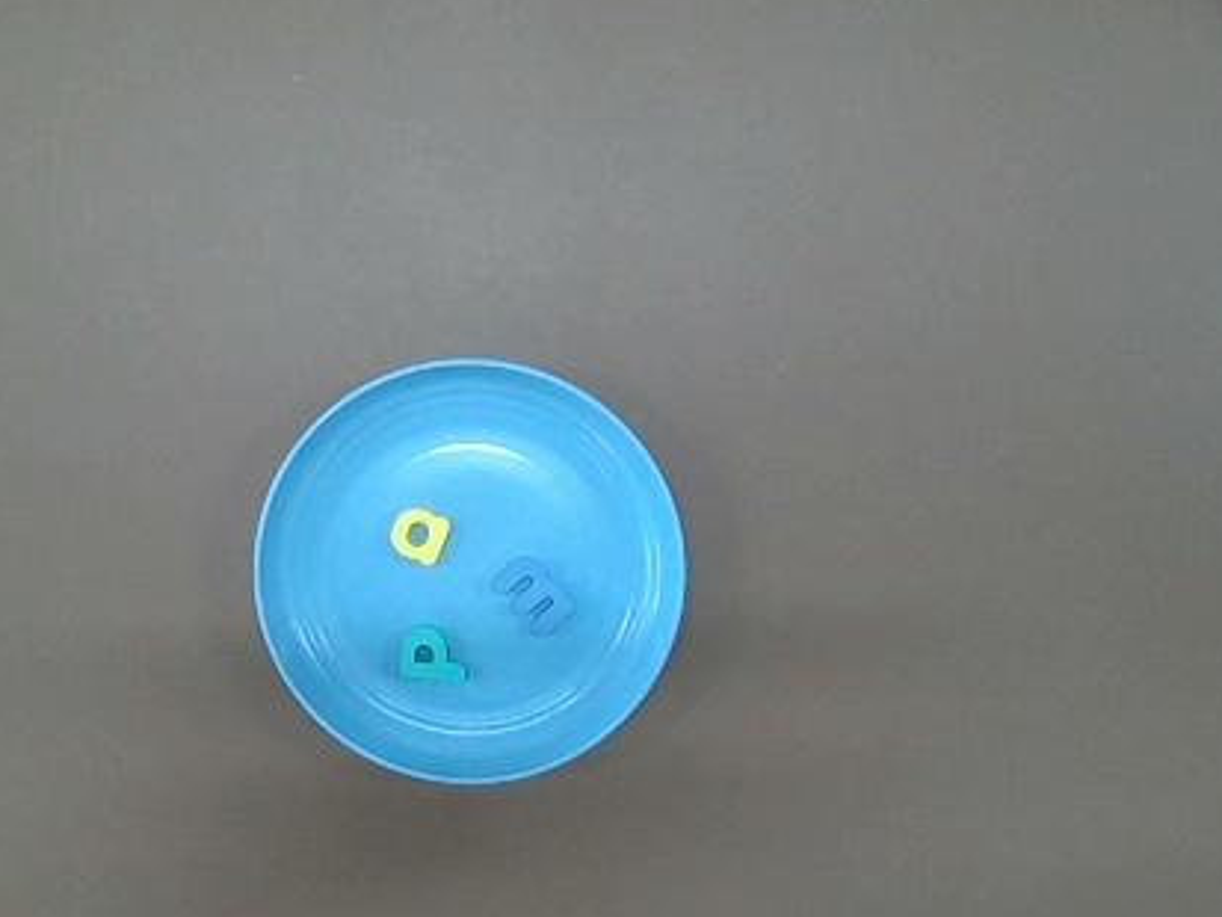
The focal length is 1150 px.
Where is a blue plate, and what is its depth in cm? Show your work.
Position in the image: (468, 542)
Edges: (255, 572), (684, 572)
Size in the image = 684 - 255 = 429 px
Actual size ≈ 19.8 cm
Depth = focal length × actual size / size in the image = 1150 × 19.8 / 429 = 53.1 cm
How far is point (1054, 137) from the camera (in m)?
0.522
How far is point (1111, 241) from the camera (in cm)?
52.7
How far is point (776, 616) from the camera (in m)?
0.555
